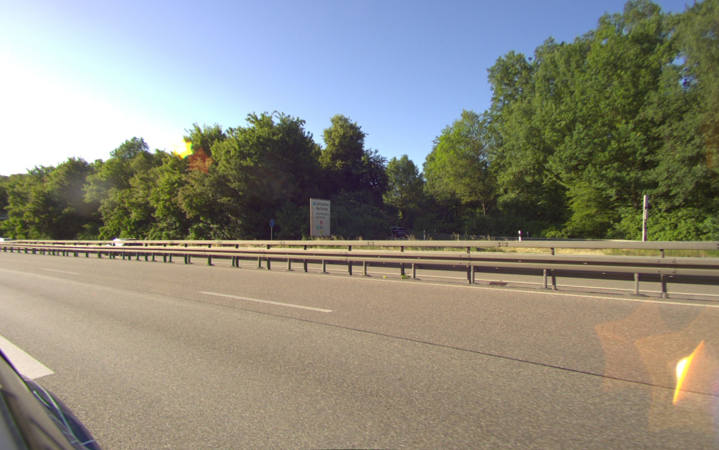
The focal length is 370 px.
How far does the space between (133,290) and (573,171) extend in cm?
3913

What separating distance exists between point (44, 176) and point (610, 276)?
9446 cm

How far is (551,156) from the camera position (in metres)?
36.0

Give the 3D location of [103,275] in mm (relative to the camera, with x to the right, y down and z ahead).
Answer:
(-9470, 1897, 14160)

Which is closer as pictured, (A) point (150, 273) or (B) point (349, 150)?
(A) point (150, 273)

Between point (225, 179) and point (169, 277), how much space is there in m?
26.2

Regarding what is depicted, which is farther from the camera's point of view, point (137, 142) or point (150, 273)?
point (137, 142)

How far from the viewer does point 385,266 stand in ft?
44.5

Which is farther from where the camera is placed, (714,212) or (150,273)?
(714,212)

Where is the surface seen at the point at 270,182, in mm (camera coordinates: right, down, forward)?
(-8420, -4053, 37649)

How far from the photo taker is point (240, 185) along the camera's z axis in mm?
38218

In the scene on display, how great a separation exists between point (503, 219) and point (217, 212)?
3229cm

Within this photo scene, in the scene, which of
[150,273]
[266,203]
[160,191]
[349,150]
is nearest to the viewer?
[150,273]

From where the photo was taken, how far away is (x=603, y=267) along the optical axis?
7768 millimetres

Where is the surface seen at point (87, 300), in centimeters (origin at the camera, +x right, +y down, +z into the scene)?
(-618, 173, 867)

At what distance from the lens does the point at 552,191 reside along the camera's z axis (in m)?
44.3

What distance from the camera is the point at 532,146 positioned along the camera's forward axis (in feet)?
134

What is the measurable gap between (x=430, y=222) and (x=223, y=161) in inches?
1288

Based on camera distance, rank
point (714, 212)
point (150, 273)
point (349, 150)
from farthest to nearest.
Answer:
point (349, 150), point (714, 212), point (150, 273)

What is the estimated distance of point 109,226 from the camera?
58.7m

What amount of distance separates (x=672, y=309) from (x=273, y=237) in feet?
119

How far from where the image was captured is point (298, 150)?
4033 cm

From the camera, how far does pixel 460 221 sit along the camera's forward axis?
177ft
